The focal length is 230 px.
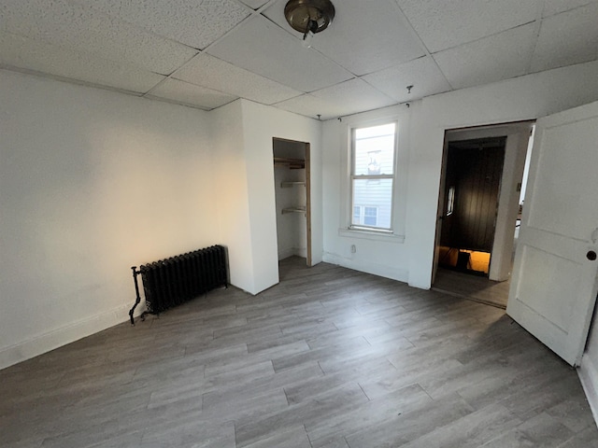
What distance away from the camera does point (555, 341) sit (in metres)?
1.99

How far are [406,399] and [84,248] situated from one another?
317 centimetres

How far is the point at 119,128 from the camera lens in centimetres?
242

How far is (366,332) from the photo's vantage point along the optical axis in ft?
7.58

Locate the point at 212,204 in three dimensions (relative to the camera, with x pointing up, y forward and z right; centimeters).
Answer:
(28, 330, -125)

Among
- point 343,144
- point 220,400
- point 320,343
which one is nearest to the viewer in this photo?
point 220,400

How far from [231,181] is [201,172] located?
467 millimetres

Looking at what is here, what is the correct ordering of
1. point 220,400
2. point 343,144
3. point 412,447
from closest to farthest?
point 412,447
point 220,400
point 343,144

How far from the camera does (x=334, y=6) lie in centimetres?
125

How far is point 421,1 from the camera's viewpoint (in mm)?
1247

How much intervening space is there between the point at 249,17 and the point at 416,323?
2.96 m

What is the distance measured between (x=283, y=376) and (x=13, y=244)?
2.55 meters

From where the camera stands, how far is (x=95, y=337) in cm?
236

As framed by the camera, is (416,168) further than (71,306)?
Yes

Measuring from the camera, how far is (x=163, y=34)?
1.46 m

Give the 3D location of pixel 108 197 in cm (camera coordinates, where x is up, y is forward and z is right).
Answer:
(28, 242, -201)

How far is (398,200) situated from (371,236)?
0.70 meters

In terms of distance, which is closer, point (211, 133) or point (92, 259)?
point (92, 259)

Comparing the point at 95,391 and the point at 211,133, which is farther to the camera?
the point at 211,133

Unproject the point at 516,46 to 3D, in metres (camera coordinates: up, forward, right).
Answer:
(1.33, 1.71, 1.62)

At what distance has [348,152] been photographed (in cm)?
374

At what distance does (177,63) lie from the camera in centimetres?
184

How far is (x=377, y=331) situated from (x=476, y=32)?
2.54 meters
